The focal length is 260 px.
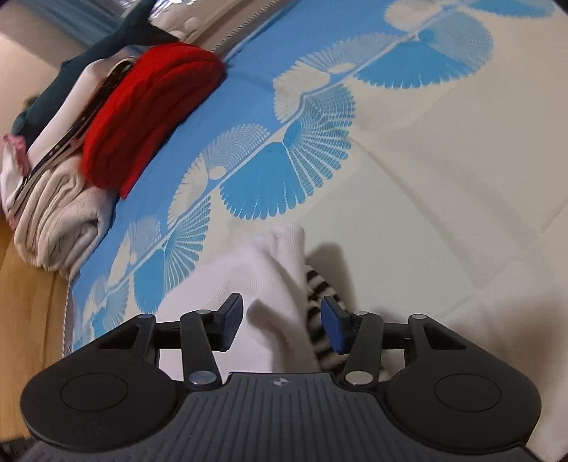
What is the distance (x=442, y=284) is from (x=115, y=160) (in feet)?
3.002

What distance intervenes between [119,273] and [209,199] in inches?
14.25

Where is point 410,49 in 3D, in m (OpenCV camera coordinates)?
(0.192, -0.280, 0.282)

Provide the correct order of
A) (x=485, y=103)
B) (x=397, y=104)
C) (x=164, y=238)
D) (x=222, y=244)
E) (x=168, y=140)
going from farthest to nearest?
(x=168, y=140), (x=164, y=238), (x=222, y=244), (x=397, y=104), (x=485, y=103)

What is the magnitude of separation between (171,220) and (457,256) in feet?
1.593

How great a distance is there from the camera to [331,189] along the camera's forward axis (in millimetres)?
282

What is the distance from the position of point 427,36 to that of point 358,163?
27.0 centimetres

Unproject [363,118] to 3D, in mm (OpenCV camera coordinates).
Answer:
(102, -148, 291)

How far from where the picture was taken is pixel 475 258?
16.6 cm

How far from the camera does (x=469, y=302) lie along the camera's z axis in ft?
0.518

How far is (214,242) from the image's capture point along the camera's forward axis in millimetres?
379

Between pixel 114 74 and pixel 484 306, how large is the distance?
103.1 cm

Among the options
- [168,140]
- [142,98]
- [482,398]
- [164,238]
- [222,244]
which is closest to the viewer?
[482,398]

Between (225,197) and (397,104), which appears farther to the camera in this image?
(225,197)

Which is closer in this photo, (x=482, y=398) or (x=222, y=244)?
(x=482, y=398)

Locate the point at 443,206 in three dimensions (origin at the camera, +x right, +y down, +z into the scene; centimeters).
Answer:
(14.1, -2.8, 19.7)

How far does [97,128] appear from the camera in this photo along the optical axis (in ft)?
2.061

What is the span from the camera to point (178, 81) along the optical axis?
62.3cm

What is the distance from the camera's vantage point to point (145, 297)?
1.498 ft

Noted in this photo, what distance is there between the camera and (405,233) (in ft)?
0.696

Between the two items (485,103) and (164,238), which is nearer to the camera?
(485,103)

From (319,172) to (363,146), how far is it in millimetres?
61

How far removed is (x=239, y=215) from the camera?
0.365 metres
